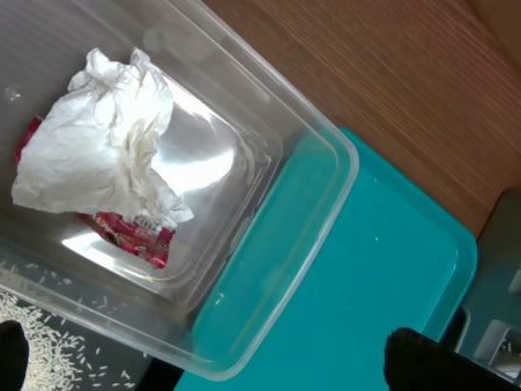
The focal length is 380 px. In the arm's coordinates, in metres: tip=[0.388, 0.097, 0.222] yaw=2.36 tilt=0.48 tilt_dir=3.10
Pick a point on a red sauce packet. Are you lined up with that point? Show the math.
Red sauce packet: pixel (139, 236)
Going straight down, the gripper lands at: (115, 222)
Gap right in the image ≈ 0.017 m
Gap up in the image ≈ -0.011 m
Image right, in the arm's axes = (cos(yaw), sin(yaw)) = (cos(2.36), sin(2.36)) = (-0.710, 0.704)
Image up, in the arm's axes = (-sin(yaw), cos(yaw)) = (-0.704, -0.710)
Move = gap right · image right + gap up · image up = 0.017 · (-0.710, 0.704) + (-0.011) · (-0.704, -0.710) = (-0.004, 0.020) m
New position = tip + move = (0.388, 0.097) + (-0.004, 0.020) = (0.384, 0.117) m
Distance to move = √((-0.004)² + 0.020²) = 0.02040 m
Lined up (within 0.02 m)? 0.02040 ≥ 0.02, so no
